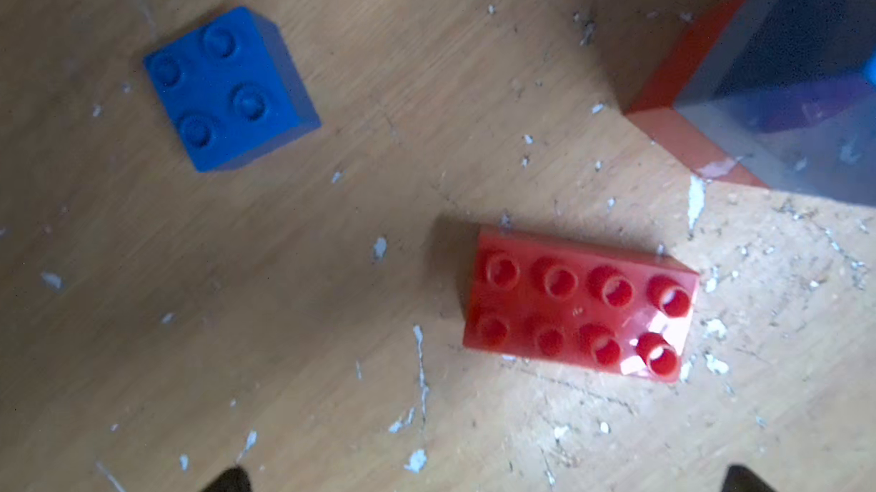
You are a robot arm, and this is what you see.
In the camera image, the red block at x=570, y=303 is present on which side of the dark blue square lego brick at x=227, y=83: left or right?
right

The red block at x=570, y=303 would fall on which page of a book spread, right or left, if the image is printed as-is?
right

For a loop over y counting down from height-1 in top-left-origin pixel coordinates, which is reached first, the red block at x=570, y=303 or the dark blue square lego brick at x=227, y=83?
the red block

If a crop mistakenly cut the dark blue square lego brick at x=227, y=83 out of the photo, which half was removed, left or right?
left

